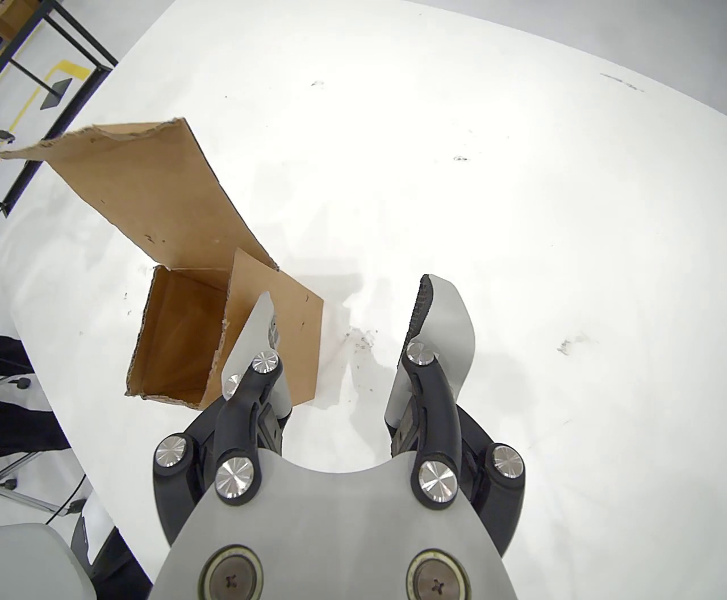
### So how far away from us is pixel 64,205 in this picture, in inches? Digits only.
14.2

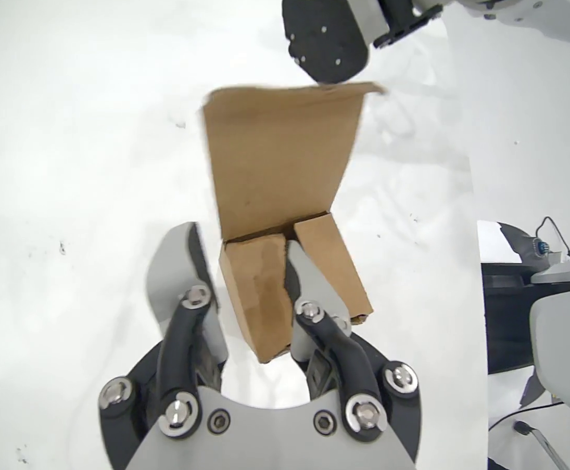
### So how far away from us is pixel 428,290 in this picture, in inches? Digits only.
11.1

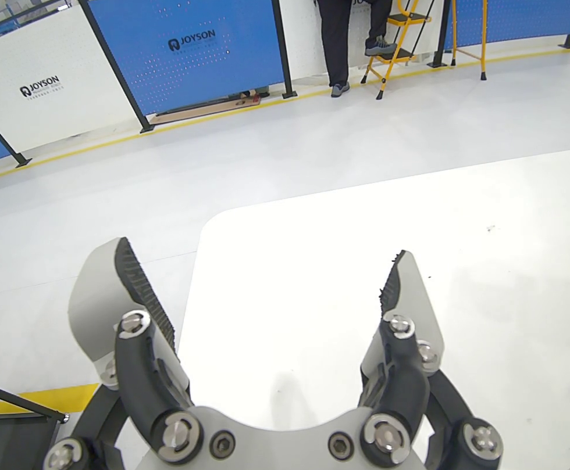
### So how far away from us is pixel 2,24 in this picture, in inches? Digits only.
77.9

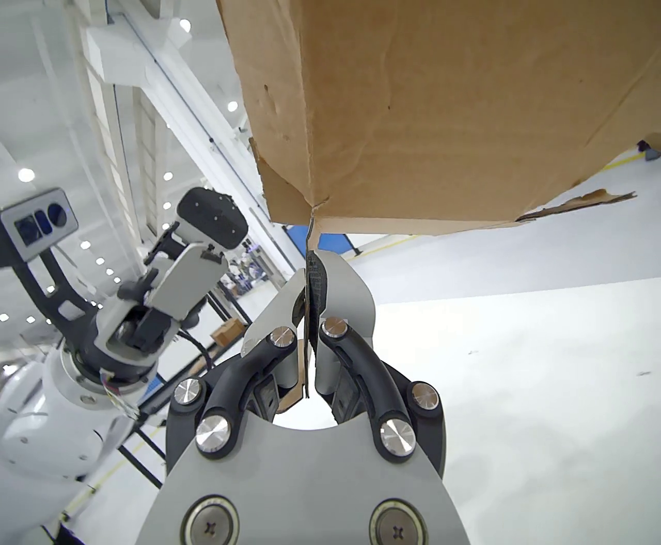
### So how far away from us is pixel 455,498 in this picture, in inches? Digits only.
8.6

